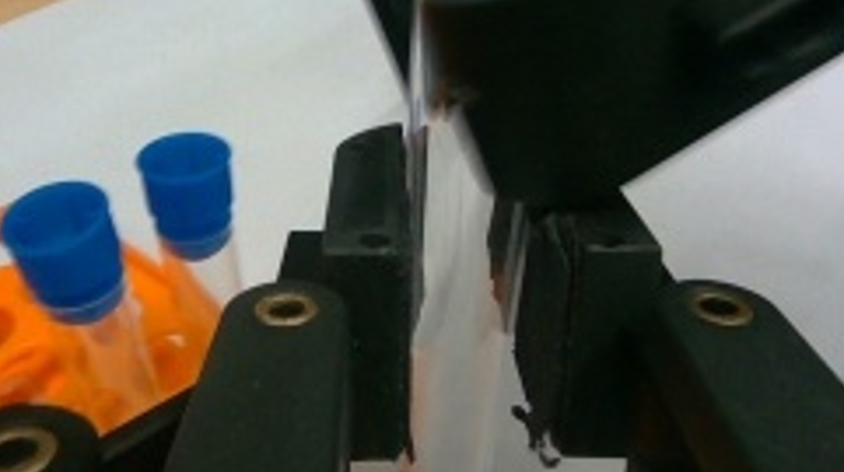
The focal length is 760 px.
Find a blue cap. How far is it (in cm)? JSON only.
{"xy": [187, 159], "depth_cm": 13.5}
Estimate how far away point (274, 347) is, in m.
0.066
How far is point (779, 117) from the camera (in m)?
0.343
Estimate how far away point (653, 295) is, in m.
0.075
